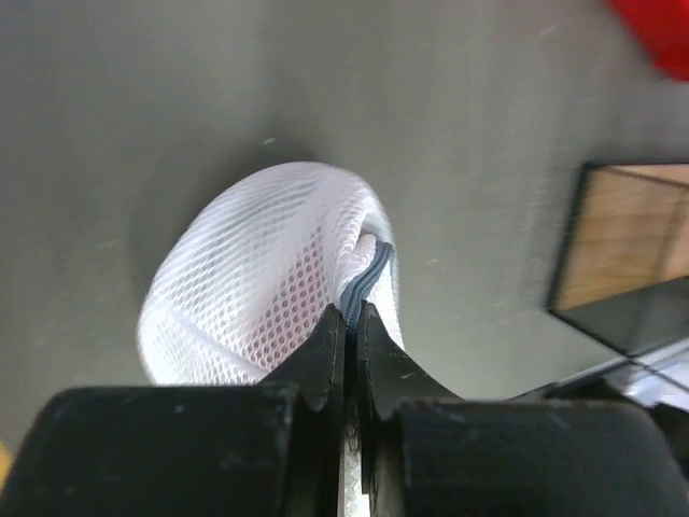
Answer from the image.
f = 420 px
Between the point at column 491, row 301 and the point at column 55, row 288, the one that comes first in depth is the point at column 55, row 288.
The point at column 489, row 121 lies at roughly 32.5 cm from the camera.
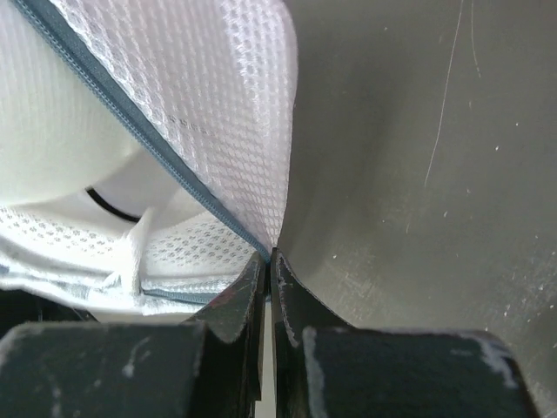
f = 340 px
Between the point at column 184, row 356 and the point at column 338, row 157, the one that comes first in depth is the point at column 184, row 356.
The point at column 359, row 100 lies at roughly 24.0 cm from the camera.
